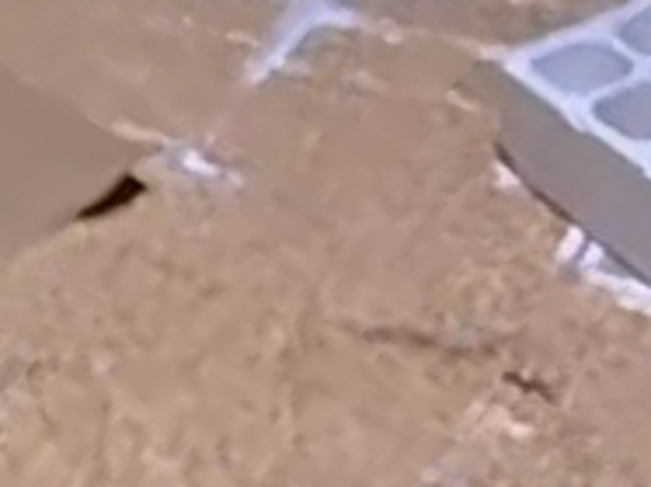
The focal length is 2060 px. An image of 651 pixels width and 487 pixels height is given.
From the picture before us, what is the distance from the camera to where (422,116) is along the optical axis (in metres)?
1.21

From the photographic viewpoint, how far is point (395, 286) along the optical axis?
3.536 feet

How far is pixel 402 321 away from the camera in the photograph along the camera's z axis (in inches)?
41.12

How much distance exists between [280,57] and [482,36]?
0.13m

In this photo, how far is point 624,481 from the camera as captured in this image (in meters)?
0.94

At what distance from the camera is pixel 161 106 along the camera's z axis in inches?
48.87

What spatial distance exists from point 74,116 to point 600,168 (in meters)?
0.31

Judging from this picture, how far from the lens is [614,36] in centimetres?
113.4

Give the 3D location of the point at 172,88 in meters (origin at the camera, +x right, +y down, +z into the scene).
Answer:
(-0.094, -0.095, 1.262)

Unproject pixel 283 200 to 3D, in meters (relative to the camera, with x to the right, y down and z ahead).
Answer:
(-0.024, -0.024, 1.160)

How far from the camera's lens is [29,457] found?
3.158 ft

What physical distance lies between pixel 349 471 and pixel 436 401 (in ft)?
0.21

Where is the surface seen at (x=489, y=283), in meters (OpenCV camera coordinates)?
(0.085, 0.021, 1.078)

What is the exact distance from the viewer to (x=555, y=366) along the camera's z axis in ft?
3.32

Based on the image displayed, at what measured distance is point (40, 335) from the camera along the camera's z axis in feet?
3.38
